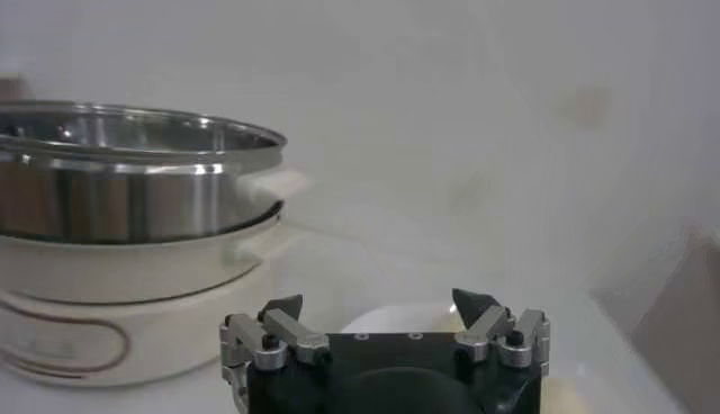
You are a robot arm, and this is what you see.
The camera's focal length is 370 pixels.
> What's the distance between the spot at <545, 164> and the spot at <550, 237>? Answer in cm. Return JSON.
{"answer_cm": 13.8}
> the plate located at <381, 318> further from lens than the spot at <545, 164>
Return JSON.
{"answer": false}
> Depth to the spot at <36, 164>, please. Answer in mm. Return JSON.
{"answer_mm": 251}
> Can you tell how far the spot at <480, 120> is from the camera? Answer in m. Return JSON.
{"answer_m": 0.664}
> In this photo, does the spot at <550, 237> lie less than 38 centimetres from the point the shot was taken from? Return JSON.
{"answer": false}
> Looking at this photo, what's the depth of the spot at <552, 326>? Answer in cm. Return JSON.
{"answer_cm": 57.9}
